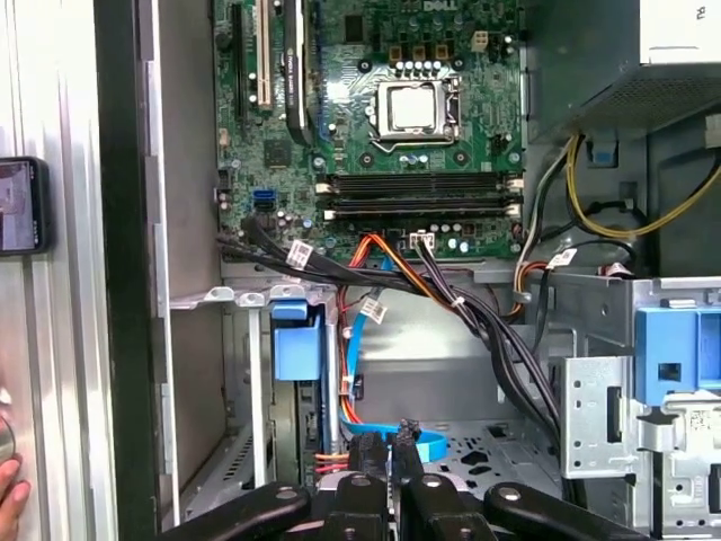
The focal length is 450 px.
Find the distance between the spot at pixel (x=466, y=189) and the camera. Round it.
Roughly 35 centimetres.
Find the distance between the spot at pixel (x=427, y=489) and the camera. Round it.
Roughly 11 centimetres.
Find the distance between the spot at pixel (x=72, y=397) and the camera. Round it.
Roughly 38 centimetres.
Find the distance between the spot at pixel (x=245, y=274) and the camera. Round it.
Roughly 37 centimetres.
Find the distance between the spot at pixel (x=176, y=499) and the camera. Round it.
Roughly 21 centimetres.
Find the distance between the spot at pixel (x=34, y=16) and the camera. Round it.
Roughly 37 centimetres.
